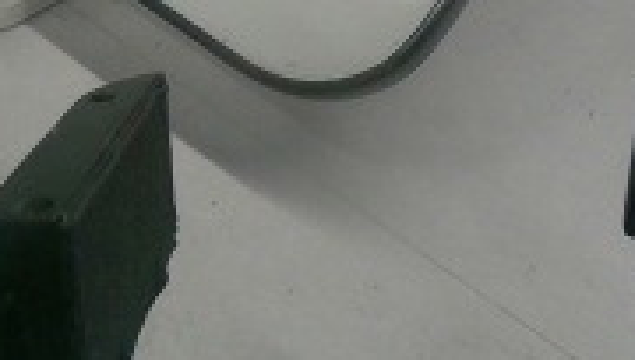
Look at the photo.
Q: Which is closest to the camera between point (22, 280) and point (1, 90)? Answer in a sentence.
A: Of the two, point (22, 280) and point (1, 90), the one nearest the camera is point (22, 280).
Q: Point (75, 287) and point (185, 100): which one is nearer to the camera? Answer in a sentence.
A: Looking at point (75, 287) and point (185, 100), what sits nearer the lens is point (75, 287).
Q: Point (375, 132) and point (75, 287): distance? I need it in cm. Answer in a sentence.
A: The straight-line distance between point (375, 132) and point (75, 287) is 14.0 cm.
Q: From point (185, 100), how far is point (22, 280)? I need it in cm. Tell me briefly.
A: Straight-line distance, point (185, 100) to point (22, 280): 13.6 cm.
Q: which is deeper point (375, 132) or point (241, 15)
Answer in a sentence.
A: Between point (375, 132) and point (241, 15), the object deeper in the scene is point (375, 132).
